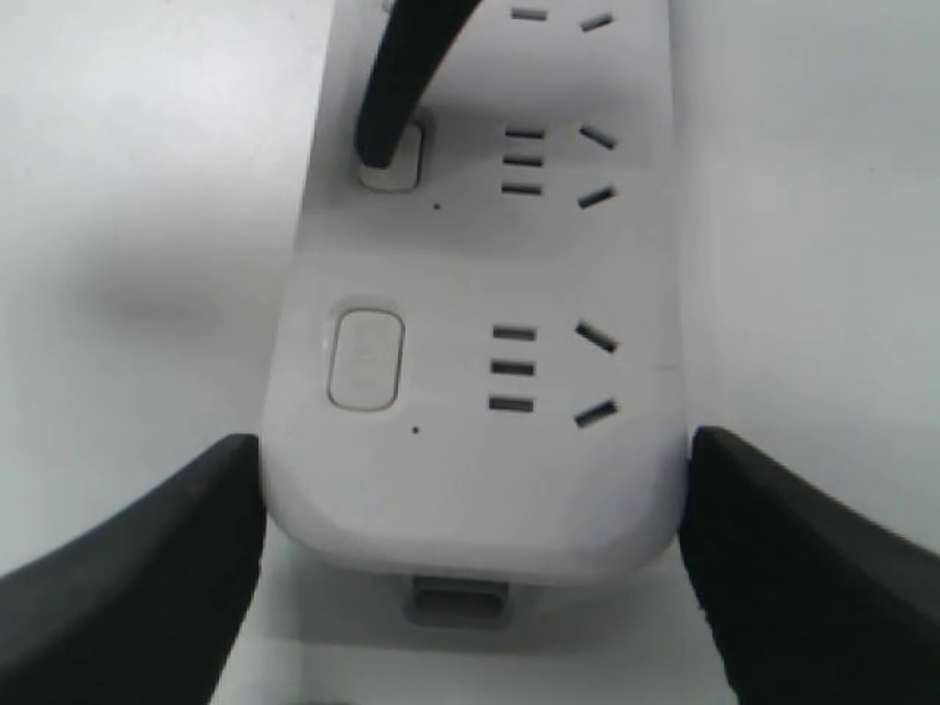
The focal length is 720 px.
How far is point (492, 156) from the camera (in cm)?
12.3
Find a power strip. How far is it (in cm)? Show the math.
Pixel: (475, 410)
Opposite edges: (287, 292), (677, 292)
Size in the image = 677 - 287 = 390 px
Actual size ~ 6.2 cm
Depth = focal length * actual size / size in the image = 720 * 6.2 / 390 = 11.4 cm
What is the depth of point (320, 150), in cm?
12.3
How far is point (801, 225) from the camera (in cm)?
16.8
